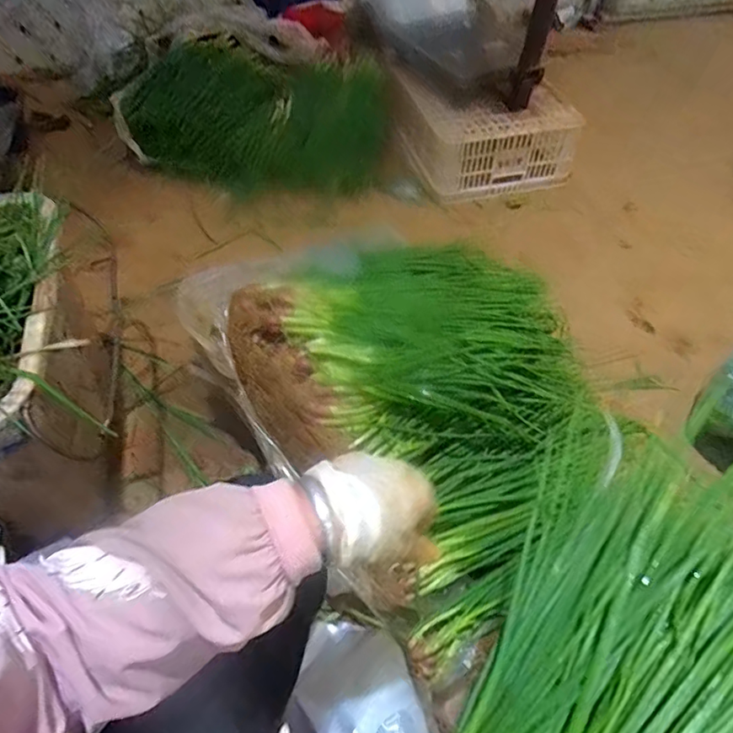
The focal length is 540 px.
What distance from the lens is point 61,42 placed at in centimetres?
174.9

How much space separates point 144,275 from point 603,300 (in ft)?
3.519

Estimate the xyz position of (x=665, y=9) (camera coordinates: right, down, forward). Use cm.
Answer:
(115.0, -137.4, 207.3)

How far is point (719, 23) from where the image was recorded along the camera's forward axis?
6.634ft

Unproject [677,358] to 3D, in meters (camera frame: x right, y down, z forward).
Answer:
(0.621, -0.016, 1.073)

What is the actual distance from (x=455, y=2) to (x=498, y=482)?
198.1cm

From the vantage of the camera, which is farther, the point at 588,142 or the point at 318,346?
the point at 588,142

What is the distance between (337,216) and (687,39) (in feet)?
5.397

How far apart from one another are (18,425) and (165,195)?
930 millimetres

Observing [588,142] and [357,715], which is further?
[588,142]

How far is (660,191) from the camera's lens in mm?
1456

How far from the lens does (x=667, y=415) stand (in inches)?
39.90

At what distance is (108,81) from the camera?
5.511 ft

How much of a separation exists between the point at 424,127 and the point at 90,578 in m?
1.417

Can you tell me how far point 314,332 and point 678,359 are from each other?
0.771 metres

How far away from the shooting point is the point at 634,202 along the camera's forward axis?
1.428 m

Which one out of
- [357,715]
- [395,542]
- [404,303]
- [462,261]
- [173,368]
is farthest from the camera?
[173,368]

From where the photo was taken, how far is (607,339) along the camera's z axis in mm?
1120

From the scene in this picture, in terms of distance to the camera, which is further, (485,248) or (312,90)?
(312,90)

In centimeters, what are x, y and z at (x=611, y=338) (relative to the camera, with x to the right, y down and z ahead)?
(50.9, -5.9, 112.1)

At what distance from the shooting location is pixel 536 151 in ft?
4.591

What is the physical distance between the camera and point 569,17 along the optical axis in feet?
6.905

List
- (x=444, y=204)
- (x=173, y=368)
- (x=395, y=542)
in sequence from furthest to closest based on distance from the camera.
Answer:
(x=444, y=204), (x=173, y=368), (x=395, y=542)
